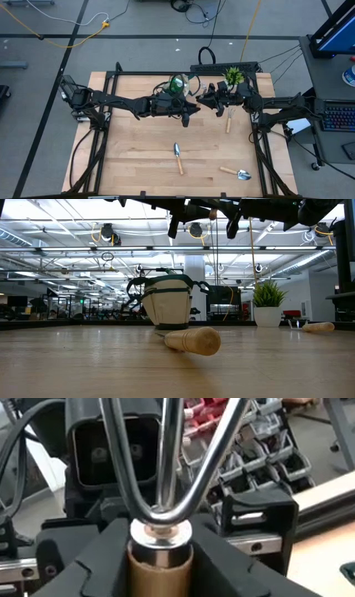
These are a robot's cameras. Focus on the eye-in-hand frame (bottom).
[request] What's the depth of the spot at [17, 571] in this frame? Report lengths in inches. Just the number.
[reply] 6.4
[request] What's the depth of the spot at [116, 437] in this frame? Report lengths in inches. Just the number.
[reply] 2.9
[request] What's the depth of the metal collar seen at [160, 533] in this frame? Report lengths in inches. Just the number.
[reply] 3.3
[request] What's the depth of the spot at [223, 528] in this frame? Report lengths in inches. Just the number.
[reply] 7.6
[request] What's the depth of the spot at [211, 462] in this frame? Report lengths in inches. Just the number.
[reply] 3.0
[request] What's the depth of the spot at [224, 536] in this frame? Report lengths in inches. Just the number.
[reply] 7.5
